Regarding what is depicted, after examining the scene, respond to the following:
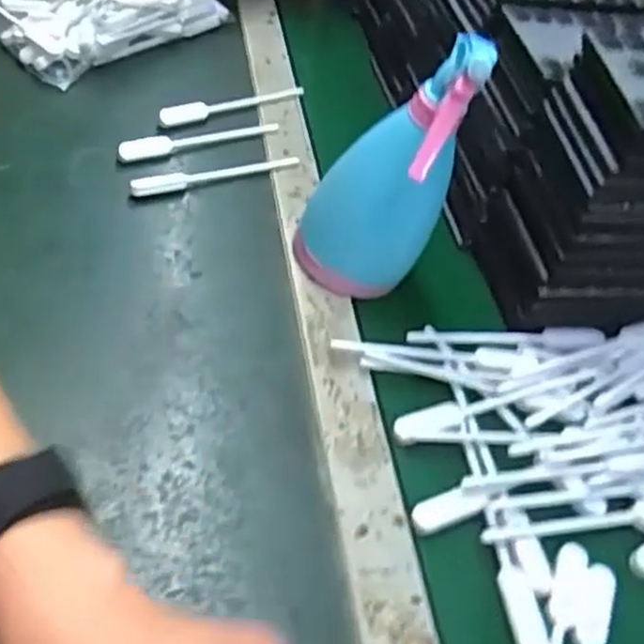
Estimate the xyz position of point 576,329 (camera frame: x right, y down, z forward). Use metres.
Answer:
(0.167, 0.001, 0.567)

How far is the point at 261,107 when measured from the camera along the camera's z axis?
0.637 m

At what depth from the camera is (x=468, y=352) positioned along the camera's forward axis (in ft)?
1.747

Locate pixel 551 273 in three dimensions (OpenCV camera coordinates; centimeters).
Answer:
(13.9, -3.4, 51.5)

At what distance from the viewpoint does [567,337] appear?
0.562 m

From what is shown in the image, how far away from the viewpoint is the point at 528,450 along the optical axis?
19.30 inches

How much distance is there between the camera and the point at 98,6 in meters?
0.620

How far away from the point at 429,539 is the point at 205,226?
0.255 meters

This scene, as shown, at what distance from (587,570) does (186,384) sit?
23.8 cm

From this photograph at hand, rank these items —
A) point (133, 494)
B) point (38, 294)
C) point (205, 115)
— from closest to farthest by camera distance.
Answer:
1. point (133, 494)
2. point (38, 294)
3. point (205, 115)

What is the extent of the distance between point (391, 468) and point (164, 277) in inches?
7.43

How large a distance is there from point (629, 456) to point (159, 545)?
0.939ft

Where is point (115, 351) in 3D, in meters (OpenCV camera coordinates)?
(-0.132, 0.019, 0.463)

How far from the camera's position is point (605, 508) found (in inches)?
19.14

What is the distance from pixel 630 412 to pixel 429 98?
0.233 m

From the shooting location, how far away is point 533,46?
0.511 metres

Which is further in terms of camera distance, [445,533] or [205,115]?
[205,115]

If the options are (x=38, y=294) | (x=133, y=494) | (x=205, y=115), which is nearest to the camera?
(x=133, y=494)

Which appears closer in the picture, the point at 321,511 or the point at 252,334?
the point at 321,511

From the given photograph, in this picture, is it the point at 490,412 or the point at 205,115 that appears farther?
the point at 205,115

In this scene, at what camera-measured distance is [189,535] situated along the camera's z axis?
1.349 feet

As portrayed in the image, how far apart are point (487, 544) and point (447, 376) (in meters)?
0.106

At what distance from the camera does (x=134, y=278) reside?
1.633ft
